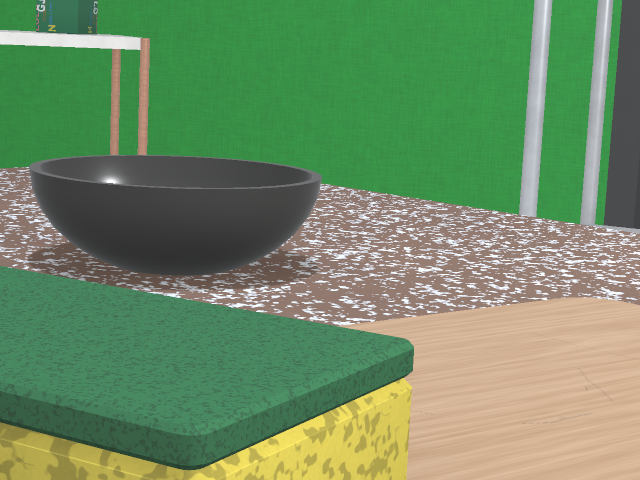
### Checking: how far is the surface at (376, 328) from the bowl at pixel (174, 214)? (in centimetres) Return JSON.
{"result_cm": 7.3}

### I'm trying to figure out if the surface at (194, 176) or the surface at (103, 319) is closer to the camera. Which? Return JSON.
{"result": "surface at (103, 319)"}

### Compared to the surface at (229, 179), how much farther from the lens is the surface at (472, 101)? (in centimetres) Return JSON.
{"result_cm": 251.2}

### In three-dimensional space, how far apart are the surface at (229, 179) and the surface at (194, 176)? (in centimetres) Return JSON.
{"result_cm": 1.3}

